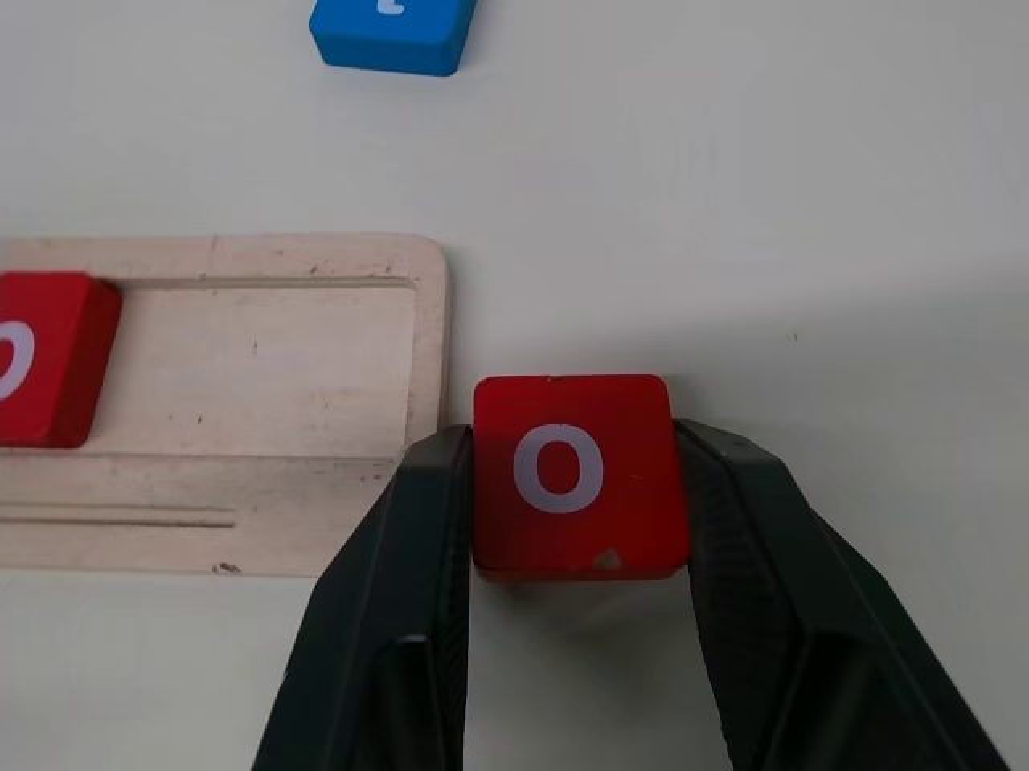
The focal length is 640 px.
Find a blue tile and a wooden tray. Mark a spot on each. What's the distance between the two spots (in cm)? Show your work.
Blue tile: at (397, 36), depth: about 12.4 cm
Wooden tray: at (277, 370), depth: about 11.1 cm
Offset in the image plane: about 6.9 cm
Depth offset = 12.4 - 11.1 = 1.3 cm
Total distance = sqrt(offset in the image plane^2 + depth offset^2) = sqrt(6.9^2 + 1.3^2) = 7.0 cm
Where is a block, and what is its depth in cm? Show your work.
Pixel: (581, 501)
Edge pixels: (579, 375), (582, 578)
Apparent span = sqrt((582 - 579)^2 + (578 - 375)^2) = 203 px
True span: about 2.9 cm
Distance from the camera = focal length * true span / apparent span = 640 * 2.9 / 203 = 9.1 cm
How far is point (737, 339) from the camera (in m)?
0.11
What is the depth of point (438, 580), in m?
0.06
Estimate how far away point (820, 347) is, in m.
0.11
